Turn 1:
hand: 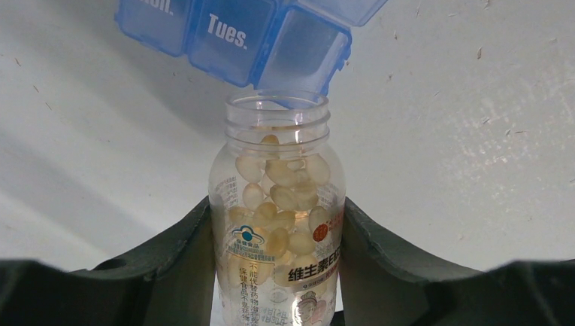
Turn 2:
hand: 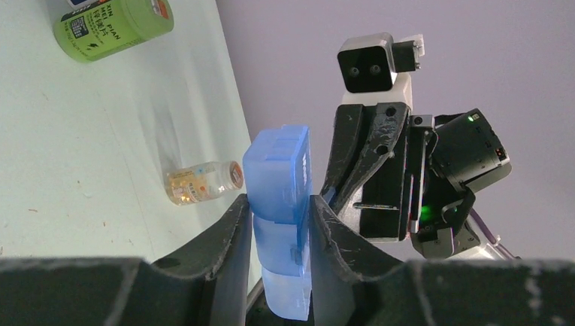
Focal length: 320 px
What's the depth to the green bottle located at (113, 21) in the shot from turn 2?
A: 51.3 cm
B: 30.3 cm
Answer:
B
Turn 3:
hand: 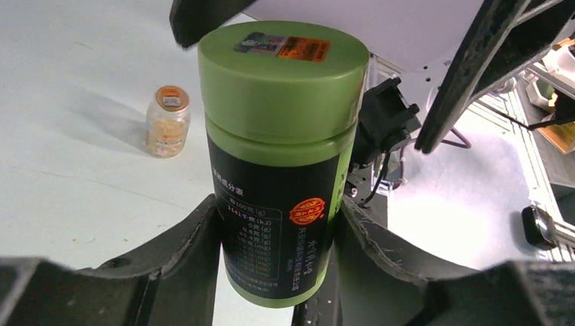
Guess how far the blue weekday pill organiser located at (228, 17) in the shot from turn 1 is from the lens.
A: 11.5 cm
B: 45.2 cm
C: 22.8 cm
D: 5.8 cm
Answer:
A
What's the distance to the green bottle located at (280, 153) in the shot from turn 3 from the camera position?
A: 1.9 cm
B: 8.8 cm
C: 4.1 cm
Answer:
B
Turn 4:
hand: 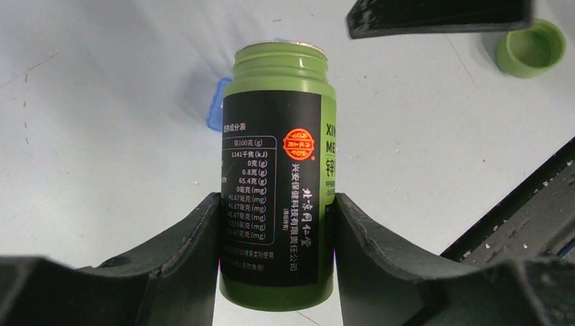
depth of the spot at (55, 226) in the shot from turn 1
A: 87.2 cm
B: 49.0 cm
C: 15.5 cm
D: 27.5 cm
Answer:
D
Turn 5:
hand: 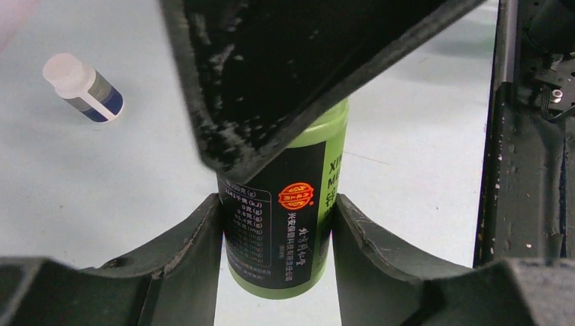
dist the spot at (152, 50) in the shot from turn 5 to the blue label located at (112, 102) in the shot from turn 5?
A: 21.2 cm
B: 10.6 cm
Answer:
B
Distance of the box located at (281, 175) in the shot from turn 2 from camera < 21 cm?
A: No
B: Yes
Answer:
B
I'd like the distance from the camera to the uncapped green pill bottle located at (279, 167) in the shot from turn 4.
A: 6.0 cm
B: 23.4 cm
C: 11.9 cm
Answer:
C
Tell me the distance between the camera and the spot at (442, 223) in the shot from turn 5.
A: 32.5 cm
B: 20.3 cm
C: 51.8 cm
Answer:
A
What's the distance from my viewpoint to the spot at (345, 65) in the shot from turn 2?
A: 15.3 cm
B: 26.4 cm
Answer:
B
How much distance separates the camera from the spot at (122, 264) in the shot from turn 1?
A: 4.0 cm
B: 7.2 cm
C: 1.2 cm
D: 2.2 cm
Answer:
B
